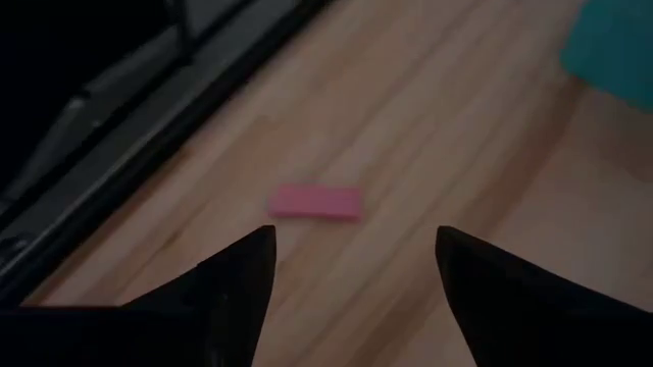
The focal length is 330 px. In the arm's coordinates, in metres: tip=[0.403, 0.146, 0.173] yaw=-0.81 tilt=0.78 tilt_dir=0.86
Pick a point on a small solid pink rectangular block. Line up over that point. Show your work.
Small solid pink rectangular block: at (316, 202)
Where the gripper would land: (364, 299)
Gap right in the picture ≈ -0.038 m
Gap up in the picture ≈ 0.083 m
Picture right, in the arm's axes = (cos(yaw), sin(yaw)) = (cos(-0.81), sin(-0.81)) = (0.689, -0.724)
Picture up, in the arm's axes = (-sin(yaw), cos(yaw)) = (0.724, 0.689)
Move = gap right · picture right + gap up · picture up = -0.038 · (0.689, -0.724) + 0.083 · (0.724, 0.689) = (0.034, 0.085) m
Goal = tip + move = (0.403, 0.146) + (0.034, 0.085) = (0.437, 0.231) m
Distance to move = √(0.034² + 0.085²) = 0.092 m
Already lined up (within 0.02 m)? 0.092 ≥ 0.02, so no
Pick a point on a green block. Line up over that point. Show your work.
Green block: at (608, 49)
Where the gripper would land: (364, 299)
Gap right in the picture ≈ 0.210 m
Gap up in the picture ≈ 0.186 m
Picture right, in the arm's axes = (cos(yaw), sin(yaw)) = (cos(-0.81), sin(-0.81)) = (0.689, -0.724)
Picture up, in the arm's axes = (-sin(yaw), cos(yaw)) = (0.724, 0.689)
Move = gap right · picture right + gap up · picture up = 0.210 · (0.689, -0.724) + 0.186 · (0.724, 0.689) = (0.279, -0.024) m
Goal = tip + move = (0.403, 0.146) + (0.279, -0.024) = (0.682, 0.122) m
Distance to move = √(0.279² + (-0.024)²) = 0.280 m
Already lined up (within 0.02 m)? 0.280 ≥ 0.02, so no
